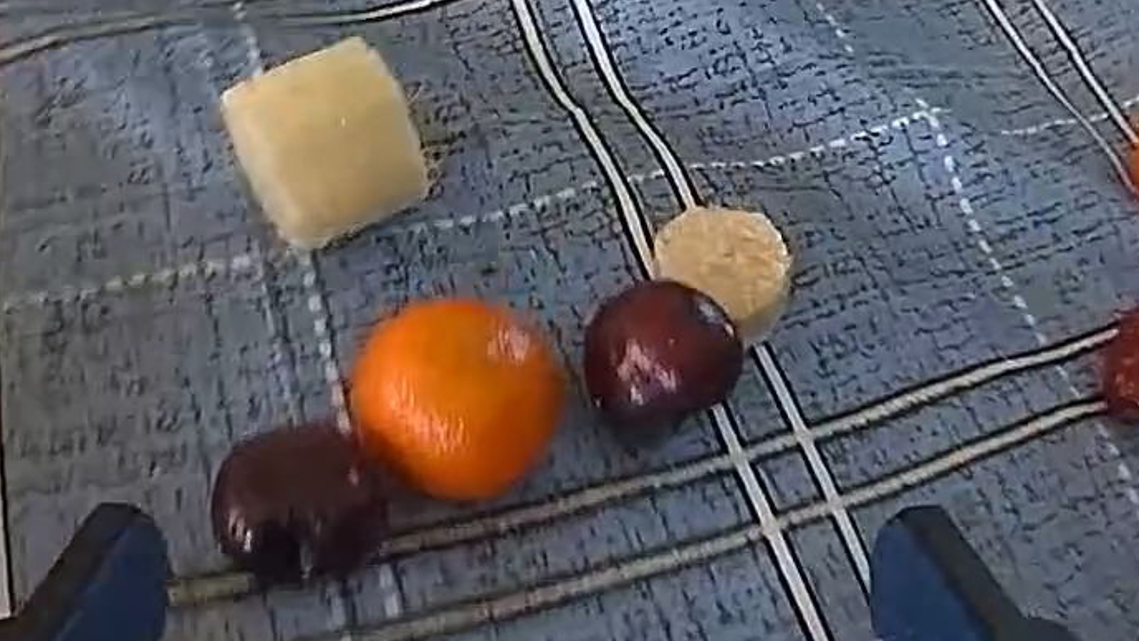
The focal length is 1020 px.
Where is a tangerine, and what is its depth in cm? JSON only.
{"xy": [456, 381], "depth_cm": 16.5}
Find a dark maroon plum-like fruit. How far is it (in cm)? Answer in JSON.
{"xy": [298, 501], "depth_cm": 15.7}
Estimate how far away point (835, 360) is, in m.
0.205
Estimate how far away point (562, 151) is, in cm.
22.8
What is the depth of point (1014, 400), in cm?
20.0
